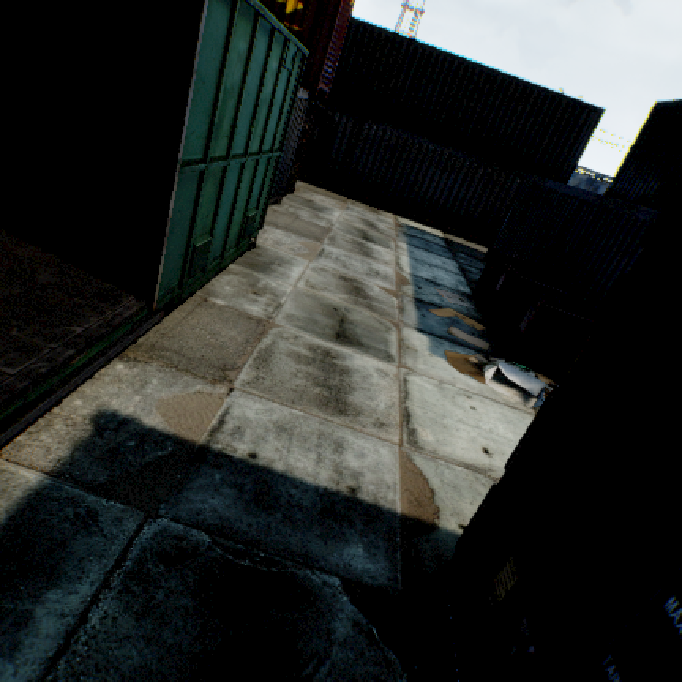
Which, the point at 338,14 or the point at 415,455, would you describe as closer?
the point at 415,455

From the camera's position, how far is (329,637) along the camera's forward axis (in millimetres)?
2999

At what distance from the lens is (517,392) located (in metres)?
7.76

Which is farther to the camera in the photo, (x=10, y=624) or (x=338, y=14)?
(x=338, y=14)

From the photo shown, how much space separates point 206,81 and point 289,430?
3472 millimetres

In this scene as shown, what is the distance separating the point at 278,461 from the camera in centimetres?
440

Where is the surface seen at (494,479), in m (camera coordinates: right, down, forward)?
(1.64, 1.49, 5.37)

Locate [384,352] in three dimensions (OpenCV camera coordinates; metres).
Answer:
(0.64, 0.21, 7.55)

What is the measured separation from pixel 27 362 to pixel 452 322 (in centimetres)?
789

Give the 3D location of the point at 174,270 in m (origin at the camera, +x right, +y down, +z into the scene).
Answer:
(-1.94, -0.79, 5.87)

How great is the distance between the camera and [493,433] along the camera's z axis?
250 inches

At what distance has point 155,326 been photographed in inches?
233

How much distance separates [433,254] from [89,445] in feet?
45.0

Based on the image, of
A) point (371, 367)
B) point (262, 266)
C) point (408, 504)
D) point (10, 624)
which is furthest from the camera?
point (262, 266)

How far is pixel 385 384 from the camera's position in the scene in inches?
259

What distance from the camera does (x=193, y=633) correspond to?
8.93 ft

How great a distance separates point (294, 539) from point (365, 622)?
78 centimetres

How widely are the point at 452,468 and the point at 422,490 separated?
673mm

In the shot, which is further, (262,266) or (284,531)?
(262,266)

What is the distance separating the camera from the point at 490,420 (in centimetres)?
665

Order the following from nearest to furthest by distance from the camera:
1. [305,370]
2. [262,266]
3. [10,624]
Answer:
[10,624]
[305,370]
[262,266]

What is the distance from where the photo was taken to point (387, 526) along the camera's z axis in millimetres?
4111

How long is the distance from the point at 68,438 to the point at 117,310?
62.3 inches
